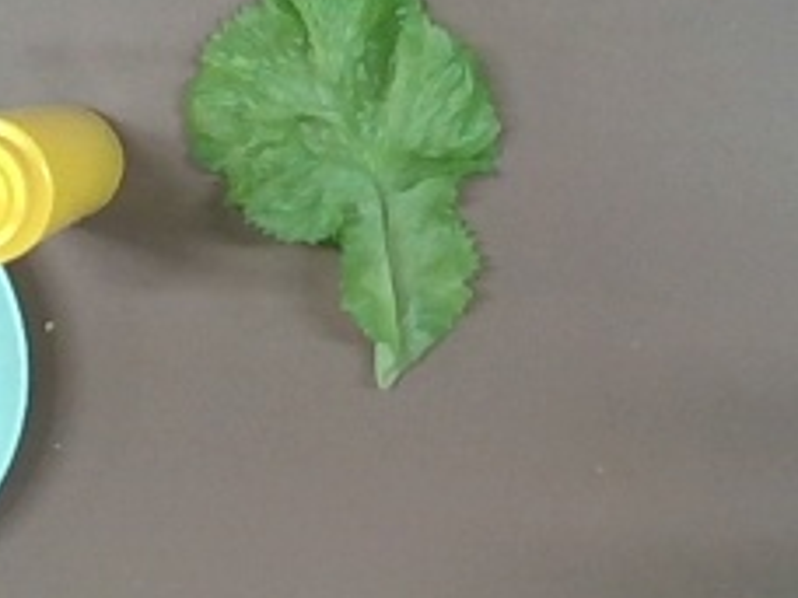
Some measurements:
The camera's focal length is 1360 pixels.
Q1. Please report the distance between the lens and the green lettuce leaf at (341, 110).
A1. Approximately 21 in

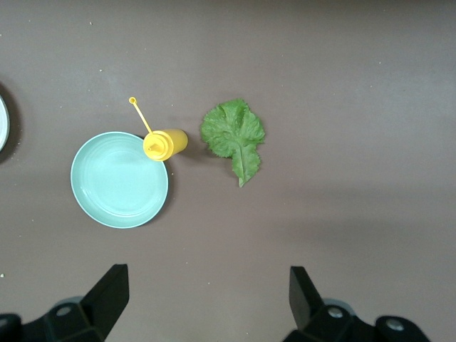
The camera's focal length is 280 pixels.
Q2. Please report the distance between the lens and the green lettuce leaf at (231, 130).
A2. Approximately 21 in

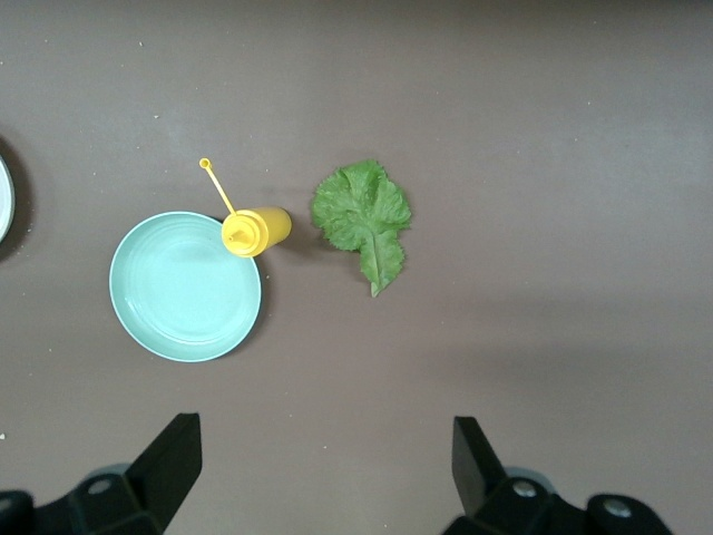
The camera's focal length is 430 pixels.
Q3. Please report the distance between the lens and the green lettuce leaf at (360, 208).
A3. Approximately 21 in

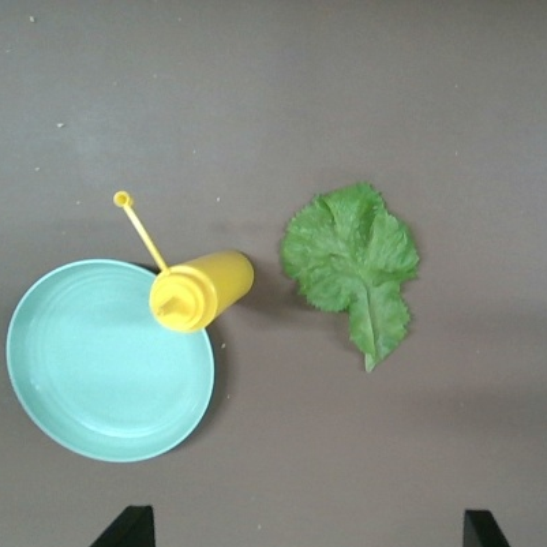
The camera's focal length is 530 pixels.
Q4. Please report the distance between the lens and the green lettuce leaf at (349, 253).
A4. Approximately 19 in

